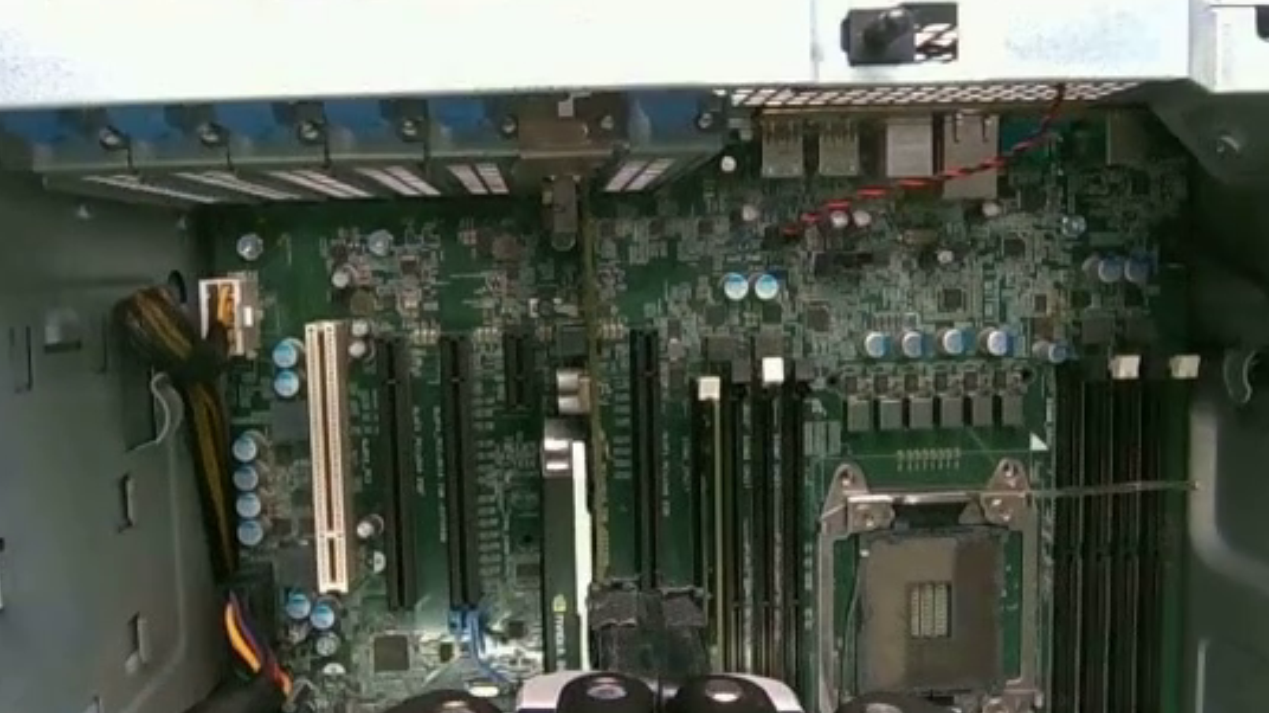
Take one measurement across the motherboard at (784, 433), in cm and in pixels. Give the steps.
Physical size ≈ 31.7 cm
Opposite edges: (235, 433), (1182, 433)
Size in the image = 1182 - 235 = 947 px
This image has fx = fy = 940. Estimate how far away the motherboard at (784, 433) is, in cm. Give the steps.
Depth = focal length * physical size / size in the image = 940 * 31.7 / 947 = 31.5 cm
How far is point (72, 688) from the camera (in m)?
0.21
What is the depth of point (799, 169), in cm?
29.1
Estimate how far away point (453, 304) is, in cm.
30.4
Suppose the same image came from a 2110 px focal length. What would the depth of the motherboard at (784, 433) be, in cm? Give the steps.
Depth = focal length * physical size / size in the image = 2110 * 31.7 / 947 = 70.6 cm
